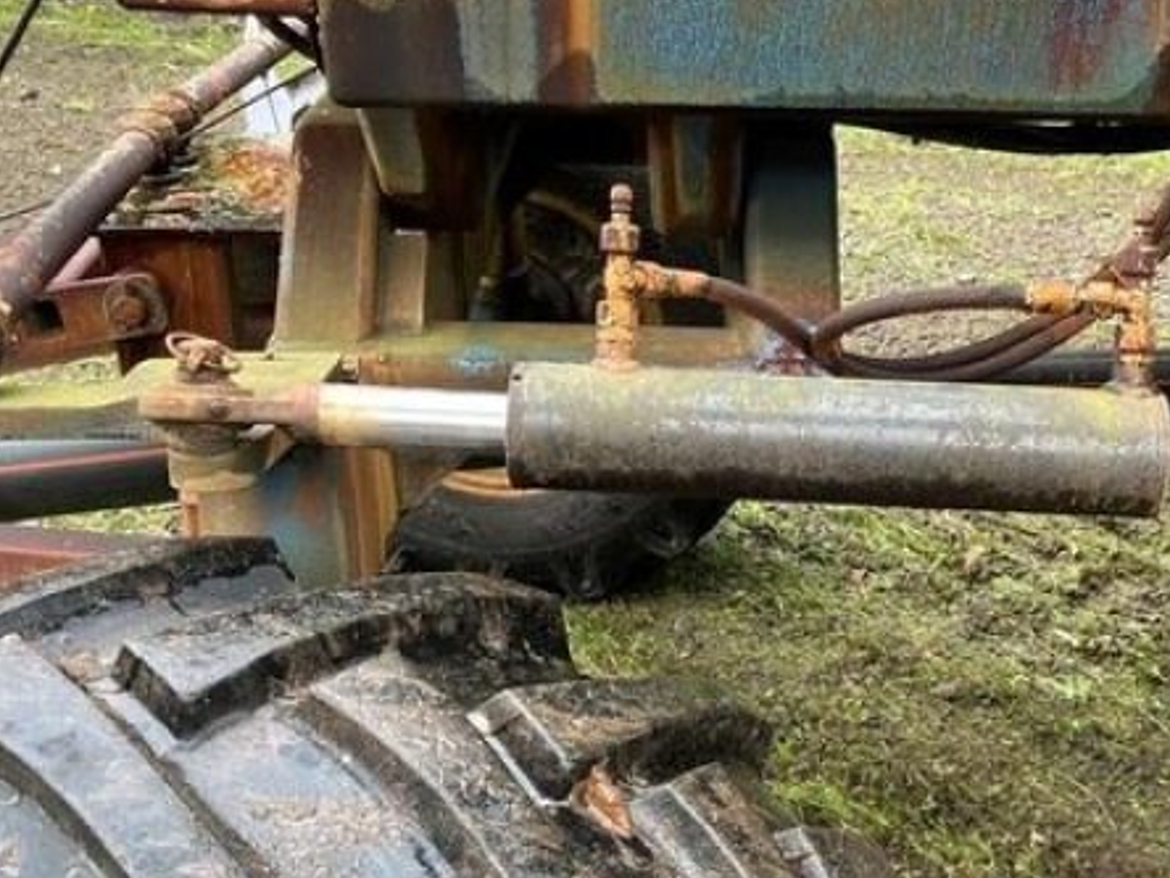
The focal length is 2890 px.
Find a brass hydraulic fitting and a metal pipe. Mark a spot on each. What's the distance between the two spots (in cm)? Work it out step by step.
Brass hydraulic fitting: at (620, 286), depth ≈ 179.3 cm
Metal pipe: at (839, 439), depth ≈ 172.7 cm
Offset in the image plane ≈ 16.6 cm
Depth offset = 179.3 - 172.7 = 6.6 cm
Total distance = √(offset in the image plane² + depth offset²) = √(16.6² + 6.6²) = 17.9 cm
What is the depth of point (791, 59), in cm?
182.7
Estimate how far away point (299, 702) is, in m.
1.637
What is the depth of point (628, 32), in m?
1.820
